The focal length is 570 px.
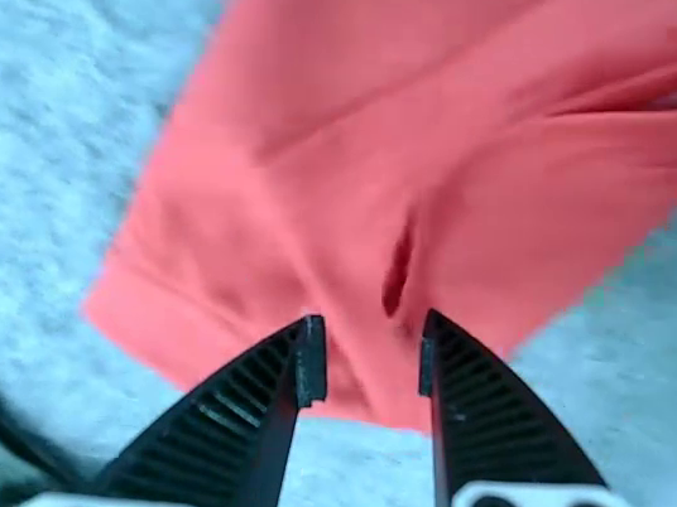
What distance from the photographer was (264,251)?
16.2cm

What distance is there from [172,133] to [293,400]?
7.9 centimetres

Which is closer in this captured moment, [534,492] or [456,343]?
[534,492]

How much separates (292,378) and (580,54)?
0.111 metres

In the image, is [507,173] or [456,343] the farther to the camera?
[507,173]

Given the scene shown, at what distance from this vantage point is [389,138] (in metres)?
0.156

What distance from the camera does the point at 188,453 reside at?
0.090 m

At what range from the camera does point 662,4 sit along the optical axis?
0.472 feet

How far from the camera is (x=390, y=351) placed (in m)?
0.173

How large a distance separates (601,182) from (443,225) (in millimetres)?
45

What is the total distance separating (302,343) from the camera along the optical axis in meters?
0.122

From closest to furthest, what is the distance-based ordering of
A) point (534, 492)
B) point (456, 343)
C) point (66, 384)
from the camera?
point (534, 492), point (456, 343), point (66, 384)

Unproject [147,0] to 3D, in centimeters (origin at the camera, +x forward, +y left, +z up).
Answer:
(15.3, 5.1, 6.7)

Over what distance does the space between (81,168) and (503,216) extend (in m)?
0.125

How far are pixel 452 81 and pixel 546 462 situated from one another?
103 mm

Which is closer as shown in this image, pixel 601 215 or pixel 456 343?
pixel 456 343

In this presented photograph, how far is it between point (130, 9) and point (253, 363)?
10.3cm

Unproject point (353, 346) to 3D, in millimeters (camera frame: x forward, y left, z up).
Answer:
(171, -4, -27)

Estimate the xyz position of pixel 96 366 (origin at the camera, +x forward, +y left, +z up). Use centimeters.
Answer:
(20.4, 8.5, -3.9)

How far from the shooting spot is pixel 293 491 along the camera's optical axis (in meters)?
0.230

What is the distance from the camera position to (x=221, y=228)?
0.522ft

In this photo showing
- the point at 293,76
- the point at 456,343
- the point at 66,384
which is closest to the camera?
the point at 456,343

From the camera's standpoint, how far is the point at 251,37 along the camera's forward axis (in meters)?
0.144
